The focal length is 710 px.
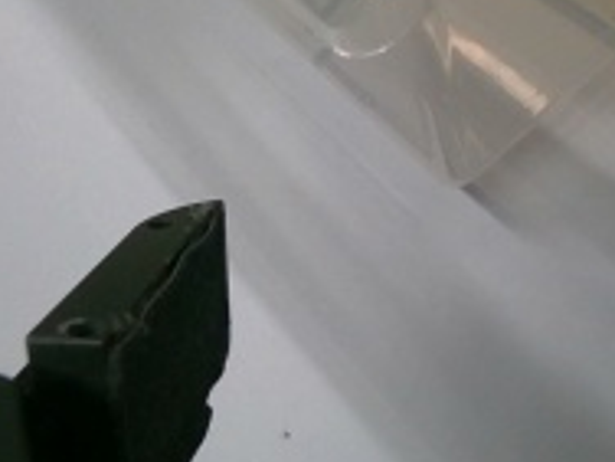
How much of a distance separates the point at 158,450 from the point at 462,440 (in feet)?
0.368

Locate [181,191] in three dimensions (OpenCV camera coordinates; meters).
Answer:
(-0.039, -0.013, 0.230)

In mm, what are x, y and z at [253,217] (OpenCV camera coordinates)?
(-16, -4, 218)

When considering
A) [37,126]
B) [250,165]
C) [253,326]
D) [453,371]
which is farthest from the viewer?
[37,126]

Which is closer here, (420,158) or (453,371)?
(453,371)

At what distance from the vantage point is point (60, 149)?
25.2 centimetres

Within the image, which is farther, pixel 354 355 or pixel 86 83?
pixel 86 83

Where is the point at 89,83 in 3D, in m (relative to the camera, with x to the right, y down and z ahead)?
(-0.077, -0.053, 0.262)

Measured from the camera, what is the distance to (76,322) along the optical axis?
0.073 meters

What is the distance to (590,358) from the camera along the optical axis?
0.173 meters

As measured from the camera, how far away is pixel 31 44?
0.280 metres

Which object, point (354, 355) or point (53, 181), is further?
point (53, 181)

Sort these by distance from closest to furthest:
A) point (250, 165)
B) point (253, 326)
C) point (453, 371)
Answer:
point (453, 371)
point (253, 326)
point (250, 165)

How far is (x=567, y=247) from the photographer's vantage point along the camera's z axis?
0.612 feet

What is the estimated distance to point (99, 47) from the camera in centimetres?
26.9

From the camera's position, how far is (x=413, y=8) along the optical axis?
0.405 ft

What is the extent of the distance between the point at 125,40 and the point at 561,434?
0.656 ft

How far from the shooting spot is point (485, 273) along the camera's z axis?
0.623 ft

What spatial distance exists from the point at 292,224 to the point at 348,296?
0.029m

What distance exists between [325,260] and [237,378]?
0.040 meters

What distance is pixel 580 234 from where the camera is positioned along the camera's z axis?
187 millimetres

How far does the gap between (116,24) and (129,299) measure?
0.219 meters

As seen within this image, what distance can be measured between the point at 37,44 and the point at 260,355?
6.26 inches
